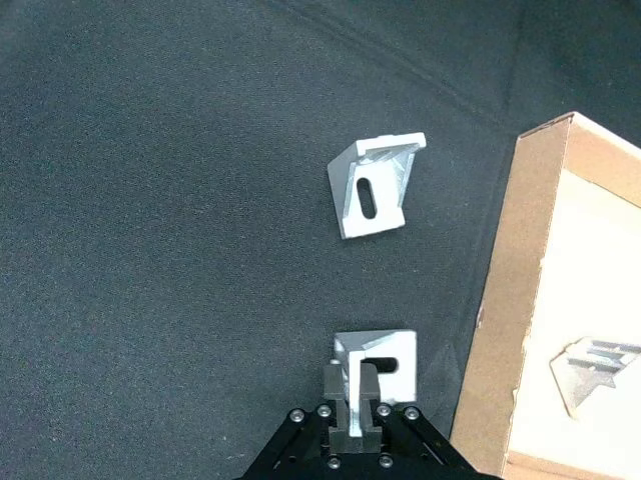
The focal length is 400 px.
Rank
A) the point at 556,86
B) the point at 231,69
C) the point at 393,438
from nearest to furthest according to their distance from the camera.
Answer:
the point at 393,438, the point at 231,69, the point at 556,86

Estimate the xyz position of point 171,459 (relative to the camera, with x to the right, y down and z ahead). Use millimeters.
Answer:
(-64, 95, 170)

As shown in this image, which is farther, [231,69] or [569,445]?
[569,445]

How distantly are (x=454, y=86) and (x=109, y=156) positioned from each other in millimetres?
193

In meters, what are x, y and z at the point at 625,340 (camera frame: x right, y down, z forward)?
(0.212, 0.069, 0.270)

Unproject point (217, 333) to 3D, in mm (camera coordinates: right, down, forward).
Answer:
(-47, 43, 181)

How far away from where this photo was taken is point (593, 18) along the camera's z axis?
285 mm

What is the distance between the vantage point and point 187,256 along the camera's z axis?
17.9cm

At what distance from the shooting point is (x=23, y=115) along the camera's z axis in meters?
0.163

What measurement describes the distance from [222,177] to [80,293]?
7.9cm

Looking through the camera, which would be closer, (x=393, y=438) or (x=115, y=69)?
(x=393, y=438)

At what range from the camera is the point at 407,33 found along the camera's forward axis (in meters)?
0.228

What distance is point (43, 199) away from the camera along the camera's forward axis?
163 millimetres

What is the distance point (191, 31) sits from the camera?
0.188 m

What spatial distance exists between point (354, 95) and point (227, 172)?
81mm

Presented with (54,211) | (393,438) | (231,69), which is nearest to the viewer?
(393,438)

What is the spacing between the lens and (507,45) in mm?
253

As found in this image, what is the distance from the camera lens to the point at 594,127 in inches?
8.51

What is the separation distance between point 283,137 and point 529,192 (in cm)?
14.1

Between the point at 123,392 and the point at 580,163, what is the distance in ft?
0.936

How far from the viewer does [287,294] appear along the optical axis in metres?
0.192

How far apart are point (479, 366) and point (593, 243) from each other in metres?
0.131

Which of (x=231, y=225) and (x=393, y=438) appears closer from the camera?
(x=393, y=438)
